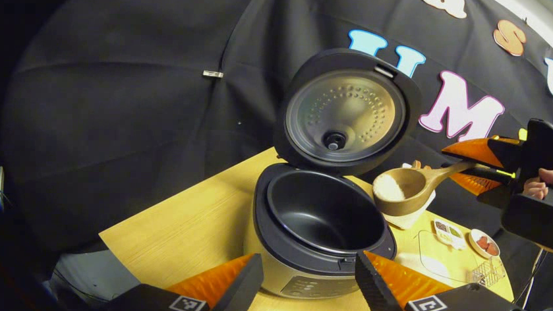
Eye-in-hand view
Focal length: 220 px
(1) From this vantage point, how far off is the open black-and-cream rice cooker near (319, 228)?
Solution: Roughly 394 millimetres.
(2) How far away does point (451, 84) sit from the point where this was shot?
Solution: Depth: 593 millimetres.
(3) Depth difference? point (174, 171) vs. point (339, 126).
Solution: Something like 584 millimetres.
